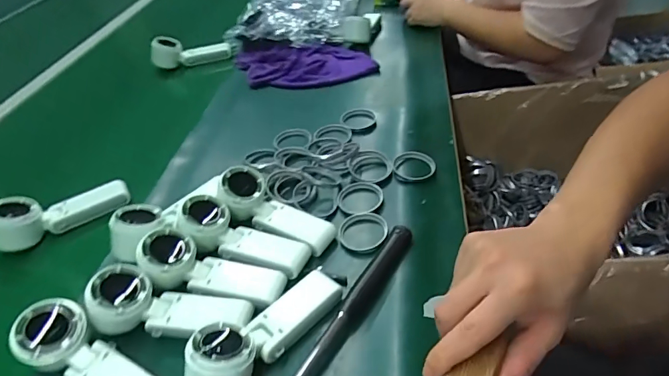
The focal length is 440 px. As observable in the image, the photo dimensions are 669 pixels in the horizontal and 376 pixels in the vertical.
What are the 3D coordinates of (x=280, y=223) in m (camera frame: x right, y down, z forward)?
(-0.065, 0.044, 0.533)

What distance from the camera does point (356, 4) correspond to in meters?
1.032

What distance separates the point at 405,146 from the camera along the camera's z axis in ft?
2.100

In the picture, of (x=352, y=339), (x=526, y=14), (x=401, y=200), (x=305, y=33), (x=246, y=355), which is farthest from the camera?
(x=305, y=33)

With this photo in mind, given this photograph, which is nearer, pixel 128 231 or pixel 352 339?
pixel 352 339

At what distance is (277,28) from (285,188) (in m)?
0.429

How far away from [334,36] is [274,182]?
41.2 centimetres

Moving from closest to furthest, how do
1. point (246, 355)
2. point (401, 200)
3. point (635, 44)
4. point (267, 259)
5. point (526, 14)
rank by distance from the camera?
point (246, 355)
point (267, 259)
point (401, 200)
point (526, 14)
point (635, 44)

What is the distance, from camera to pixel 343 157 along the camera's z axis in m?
0.607

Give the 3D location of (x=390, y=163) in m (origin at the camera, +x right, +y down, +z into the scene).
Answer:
(0.079, -0.034, 0.601)

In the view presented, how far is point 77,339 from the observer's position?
0.425m

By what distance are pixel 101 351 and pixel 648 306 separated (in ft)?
1.985

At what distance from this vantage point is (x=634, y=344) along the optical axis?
51.4 cm

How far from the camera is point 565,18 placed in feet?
2.387

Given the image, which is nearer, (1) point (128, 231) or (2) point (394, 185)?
(1) point (128, 231)

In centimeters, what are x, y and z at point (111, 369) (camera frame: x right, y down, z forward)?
(-20.7, 16.9, 41.7)

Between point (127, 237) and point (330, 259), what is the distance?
0.233 m

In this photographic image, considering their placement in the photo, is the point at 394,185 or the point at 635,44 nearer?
the point at 394,185

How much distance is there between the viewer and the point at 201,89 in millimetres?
1061

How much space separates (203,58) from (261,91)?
235 mm

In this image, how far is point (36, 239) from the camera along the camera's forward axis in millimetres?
595

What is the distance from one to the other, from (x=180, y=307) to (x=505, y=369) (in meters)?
0.326

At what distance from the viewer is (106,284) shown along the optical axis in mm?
452
